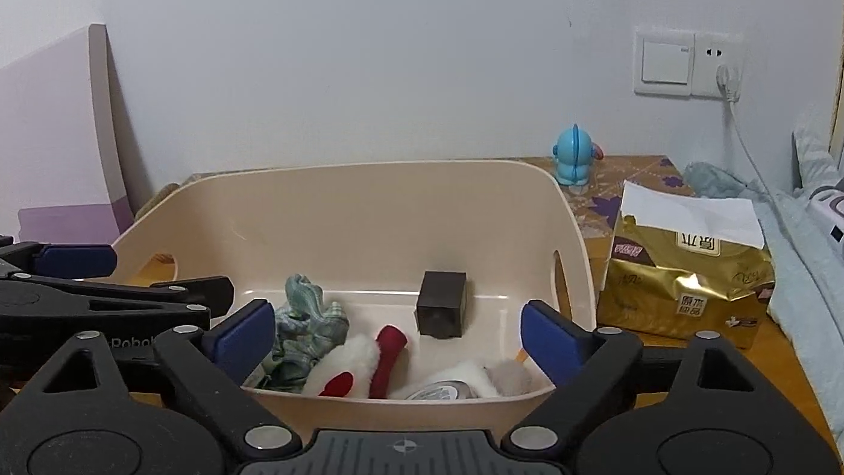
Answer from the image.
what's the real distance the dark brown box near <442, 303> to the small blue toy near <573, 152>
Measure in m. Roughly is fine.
0.27
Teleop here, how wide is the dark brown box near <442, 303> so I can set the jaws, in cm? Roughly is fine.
4
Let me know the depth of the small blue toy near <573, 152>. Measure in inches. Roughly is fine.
19
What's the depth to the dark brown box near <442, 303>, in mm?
318
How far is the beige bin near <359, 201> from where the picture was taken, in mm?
347
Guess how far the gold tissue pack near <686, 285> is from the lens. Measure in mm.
261
